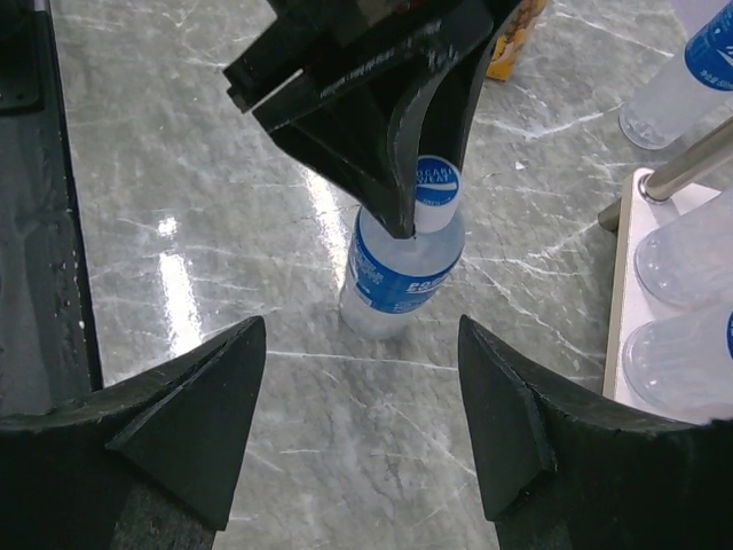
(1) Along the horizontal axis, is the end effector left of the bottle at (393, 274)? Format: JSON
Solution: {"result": true}
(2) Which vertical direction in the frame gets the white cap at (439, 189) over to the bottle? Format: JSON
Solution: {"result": "down"}
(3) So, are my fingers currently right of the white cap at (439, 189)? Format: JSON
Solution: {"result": false}
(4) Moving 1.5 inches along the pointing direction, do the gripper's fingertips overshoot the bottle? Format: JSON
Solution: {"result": false}
